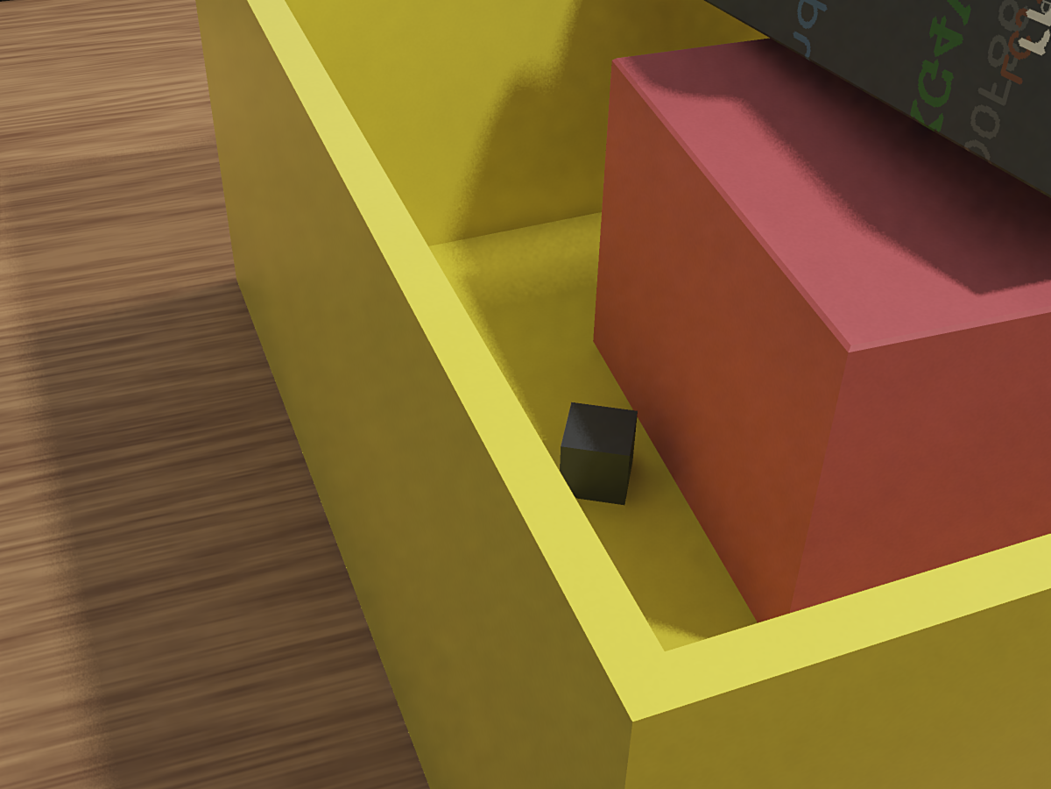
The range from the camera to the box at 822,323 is 9.4 inches.
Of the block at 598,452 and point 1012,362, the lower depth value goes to point 1012,362.
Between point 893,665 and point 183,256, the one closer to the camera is point 893,665.
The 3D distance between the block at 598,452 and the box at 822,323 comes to 3.4 inches.
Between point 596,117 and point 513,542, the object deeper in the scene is point 596,117.
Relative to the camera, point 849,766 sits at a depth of 6.2 inches.
